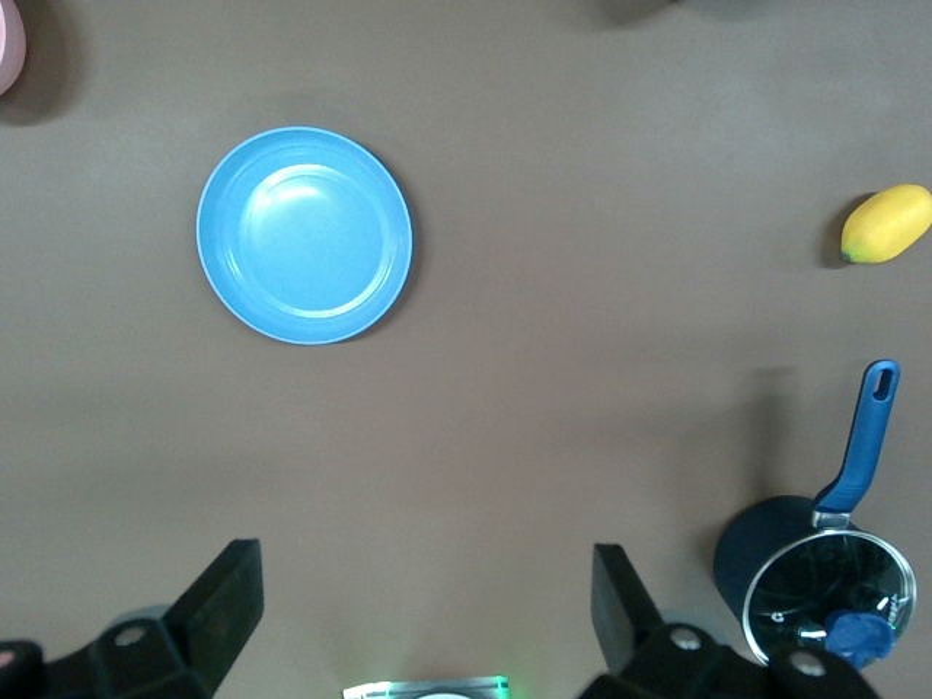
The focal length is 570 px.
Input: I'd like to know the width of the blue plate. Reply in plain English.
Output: The real width of the blue plate is roughly 0.201 meters.
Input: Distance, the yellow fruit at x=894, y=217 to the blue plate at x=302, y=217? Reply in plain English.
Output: The distance from the yellow fruit at x=894, y=217 to the blue plate at x=302, y=217 is 0.549 meters.
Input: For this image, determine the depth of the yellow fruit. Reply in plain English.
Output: The camera is separated from the yellow fruit by 0.509 meters.
